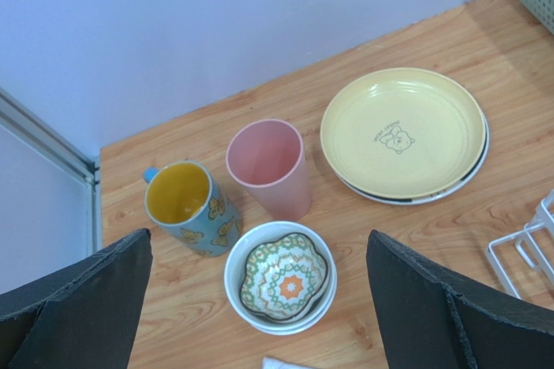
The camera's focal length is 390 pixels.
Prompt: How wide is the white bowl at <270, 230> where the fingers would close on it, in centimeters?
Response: 11.9 cm

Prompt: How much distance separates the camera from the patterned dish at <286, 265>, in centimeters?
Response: 45.3 cm

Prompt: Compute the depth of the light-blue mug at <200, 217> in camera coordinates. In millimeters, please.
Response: 434 mm

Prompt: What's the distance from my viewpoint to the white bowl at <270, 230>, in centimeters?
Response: 43.9 cm

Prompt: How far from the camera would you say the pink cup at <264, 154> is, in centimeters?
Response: 48.7 cm

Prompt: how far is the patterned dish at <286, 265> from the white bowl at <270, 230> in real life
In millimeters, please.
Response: 48 mm

